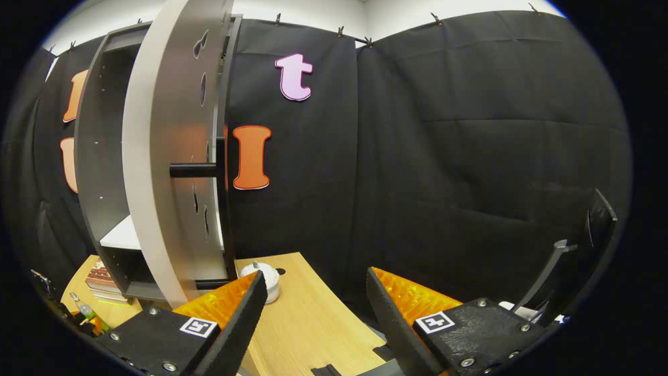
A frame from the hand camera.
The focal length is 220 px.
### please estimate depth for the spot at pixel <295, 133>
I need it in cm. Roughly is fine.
103 centimeters.

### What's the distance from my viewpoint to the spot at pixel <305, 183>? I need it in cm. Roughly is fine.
110 centimeters.

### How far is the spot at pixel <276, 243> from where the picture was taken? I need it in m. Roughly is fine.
1.10 meters.

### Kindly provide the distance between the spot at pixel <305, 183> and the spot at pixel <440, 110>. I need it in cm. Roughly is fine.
77 centimeters.

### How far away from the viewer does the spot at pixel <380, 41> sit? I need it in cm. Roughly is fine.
100 centimeters.

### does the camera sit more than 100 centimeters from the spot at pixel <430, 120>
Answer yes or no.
No.

